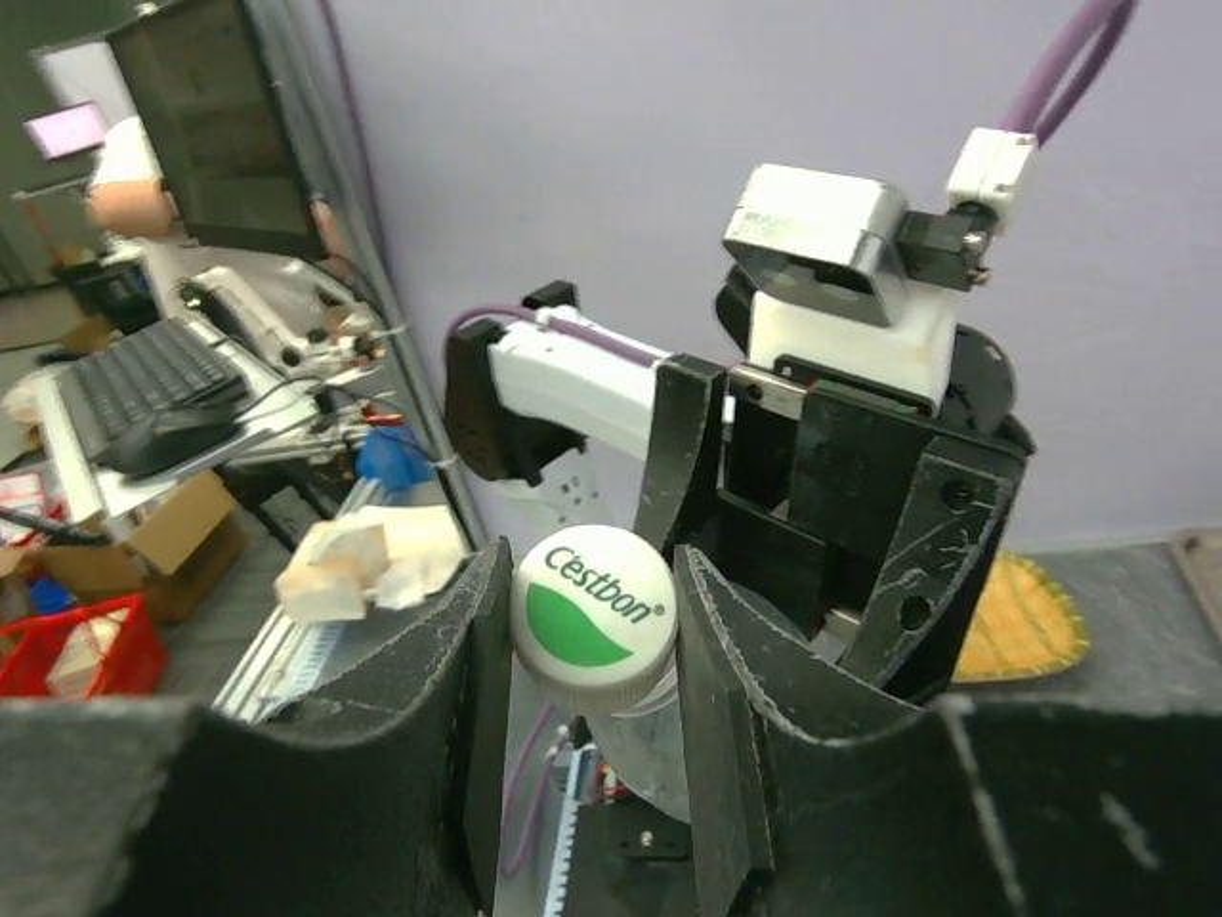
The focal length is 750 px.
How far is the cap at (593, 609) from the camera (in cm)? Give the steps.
Real size ≈ 3.4 cm
Edge pixels: (593, 524), (593, 713)
Size in pixels = 713 − 524 = 189 px
Distance = focal length × real size ÷ size in pixels = 750 × 3.4 ÷ 189 = 13.5 cm
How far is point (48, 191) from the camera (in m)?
3.304
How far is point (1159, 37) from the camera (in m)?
0.606
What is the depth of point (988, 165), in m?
0.175
